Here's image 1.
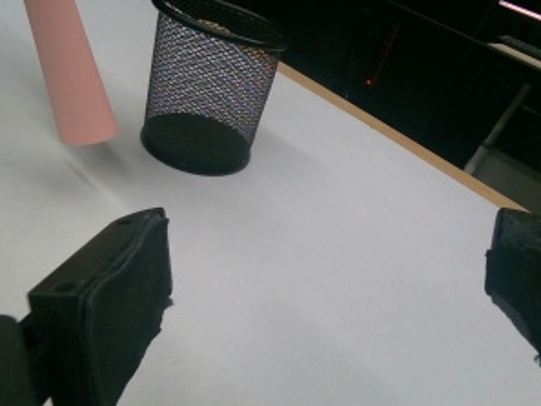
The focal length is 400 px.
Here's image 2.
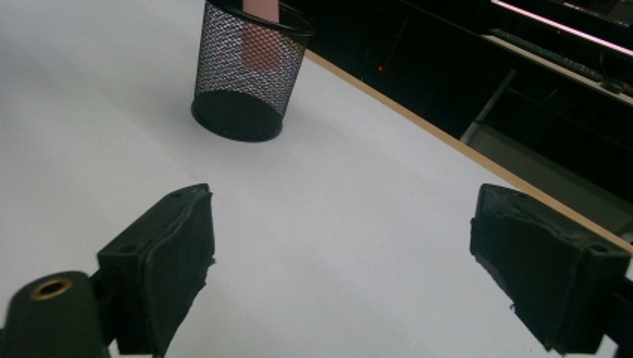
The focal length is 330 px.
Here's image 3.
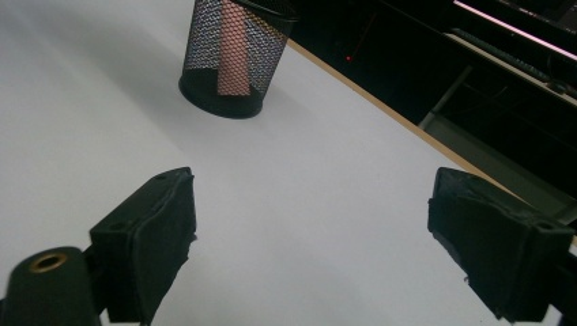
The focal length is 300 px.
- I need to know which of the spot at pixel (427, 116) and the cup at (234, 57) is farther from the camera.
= spot at pixel (427, 116)
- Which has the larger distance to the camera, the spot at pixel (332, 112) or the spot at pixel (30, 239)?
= spot at pixel (332, 112)
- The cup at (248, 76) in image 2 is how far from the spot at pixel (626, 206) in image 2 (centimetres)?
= 178.3
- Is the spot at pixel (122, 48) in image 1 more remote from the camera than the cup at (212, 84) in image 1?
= Yes
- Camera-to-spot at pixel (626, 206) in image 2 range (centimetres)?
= 137.0
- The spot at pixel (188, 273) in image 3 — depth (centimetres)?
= 15.1
